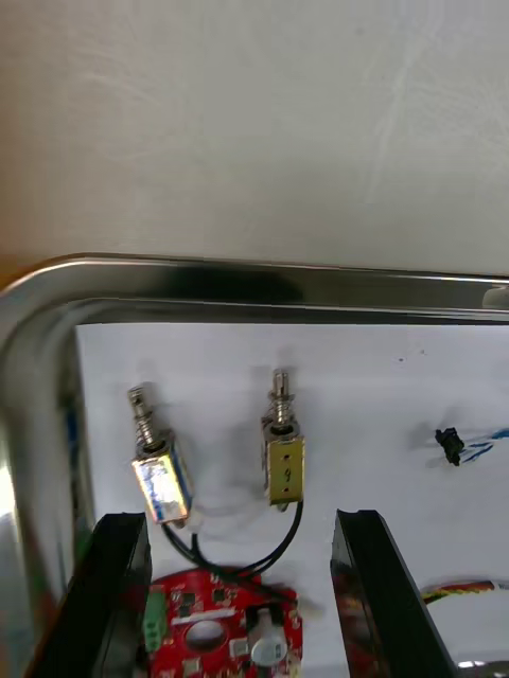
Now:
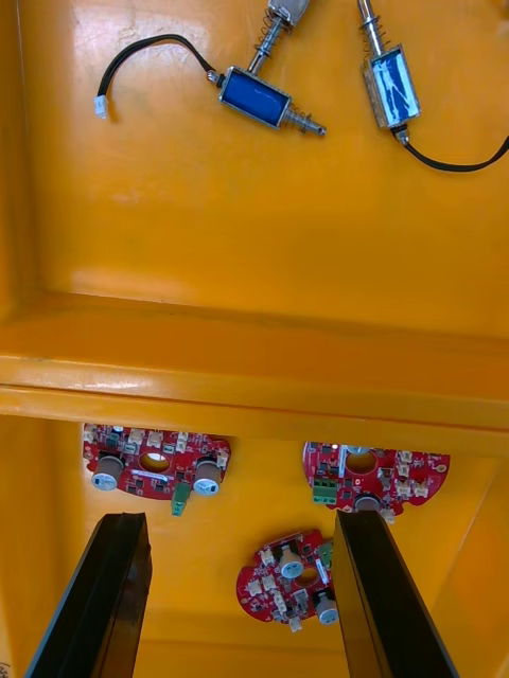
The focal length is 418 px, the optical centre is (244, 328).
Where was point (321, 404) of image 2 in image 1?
out of view
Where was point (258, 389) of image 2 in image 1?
out of view
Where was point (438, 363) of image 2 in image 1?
out of view
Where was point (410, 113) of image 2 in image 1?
out of view
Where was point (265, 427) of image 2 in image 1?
out of view
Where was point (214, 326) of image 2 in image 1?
out of view
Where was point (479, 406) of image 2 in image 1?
out of view
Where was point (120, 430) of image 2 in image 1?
out of view
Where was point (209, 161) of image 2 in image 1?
out of view
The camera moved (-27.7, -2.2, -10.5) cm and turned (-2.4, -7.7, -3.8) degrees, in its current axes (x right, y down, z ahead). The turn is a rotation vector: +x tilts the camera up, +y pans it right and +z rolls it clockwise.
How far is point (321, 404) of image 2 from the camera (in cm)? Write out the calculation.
Same point in image 1: out of view, so can't triangulate
Depth ≈ 18.5 cm
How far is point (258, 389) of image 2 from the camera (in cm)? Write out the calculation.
Same point in image 1: out of view, so can't triangulate
Depth ≈ 18.2 cm
